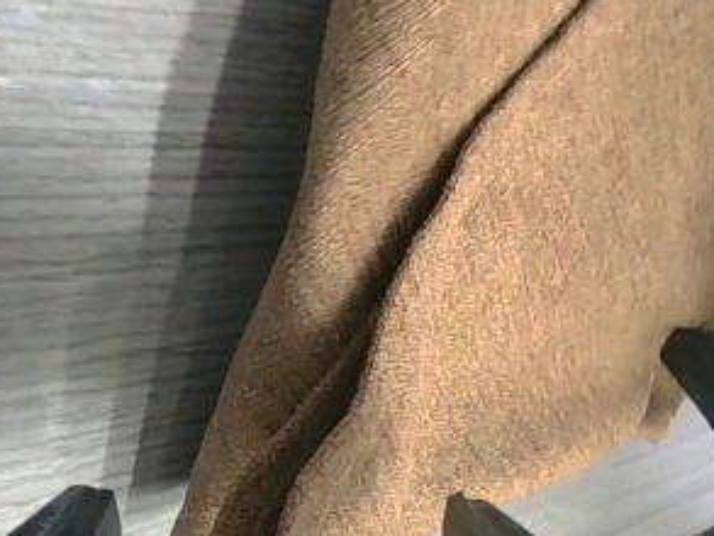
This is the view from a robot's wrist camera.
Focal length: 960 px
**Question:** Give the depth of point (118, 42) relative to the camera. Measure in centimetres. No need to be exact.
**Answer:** Approx. 14 cm

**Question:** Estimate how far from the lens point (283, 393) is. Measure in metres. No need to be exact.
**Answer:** Approx. 0.17 m

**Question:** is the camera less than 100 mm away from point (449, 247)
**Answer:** Nope

